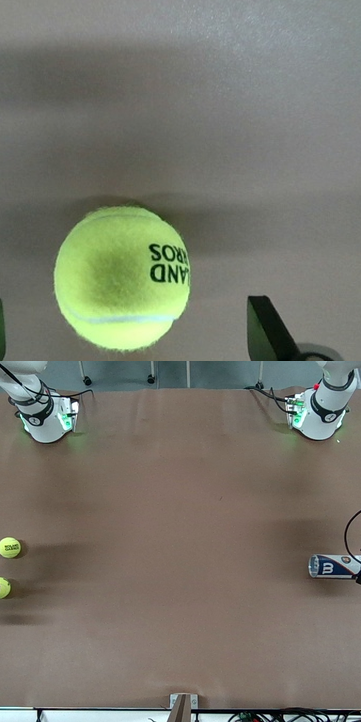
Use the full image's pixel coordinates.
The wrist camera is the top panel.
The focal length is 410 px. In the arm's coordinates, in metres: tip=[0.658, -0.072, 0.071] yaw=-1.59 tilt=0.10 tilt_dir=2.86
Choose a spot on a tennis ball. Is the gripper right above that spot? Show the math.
Tennis ball: pixel (123, 278)
Where the gripper would land: (130, 276)
Error right in the image ≈ -0.003 m
Error up in the image ≈ -0.001 m
Image right, in the arm's axes = (cos(yaw), sin(yaw)) = (cos(-1.59), sin(-1.59)) = (-0.019, -1.000)
Image up, in the arm's axes = (-sin(yaw), cos(yaw)) = (1.000, -0.019)
Move = error right * image right + error up * image up = -0.003 * (-0.019, -1.000) + (-0.001) * (1.000, -0.019) = (-0.001, 0.003) m
New position = tip + move = (0.658, -0.072) + (-0.001, 0.003) = (0.657, -0.069) m
Length of the move = sqrt((-0.001)^2 + 0.003^2) = 0.003 m
Lined up (within 0.02 m)? 0.003 < 0.02, so yes
